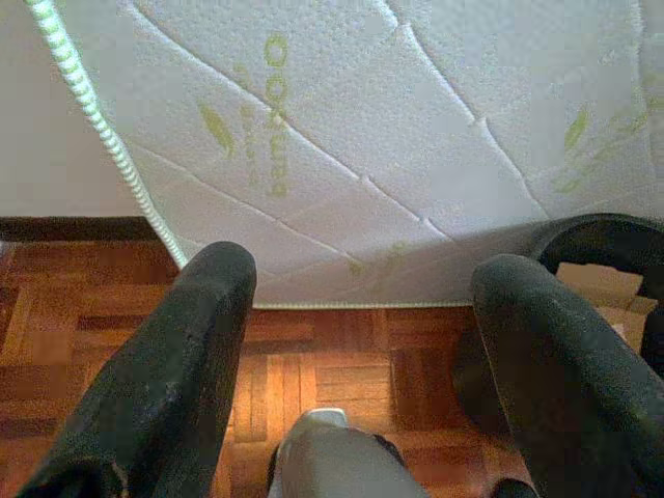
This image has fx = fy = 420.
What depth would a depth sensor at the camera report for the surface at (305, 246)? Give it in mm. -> 518 mm
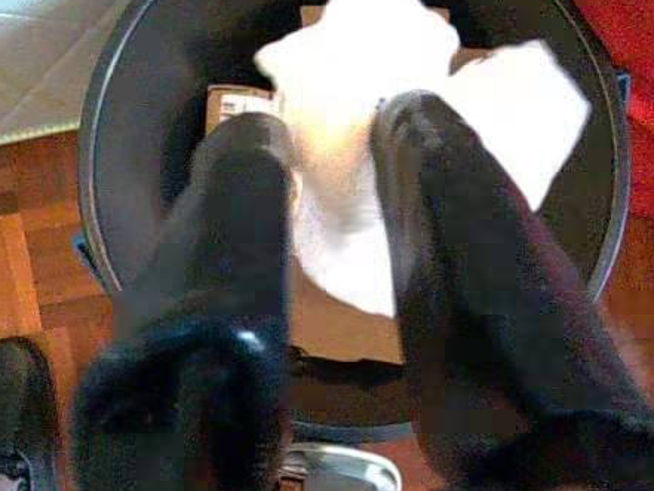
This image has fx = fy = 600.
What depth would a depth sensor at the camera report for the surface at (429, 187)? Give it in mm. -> 70 mm
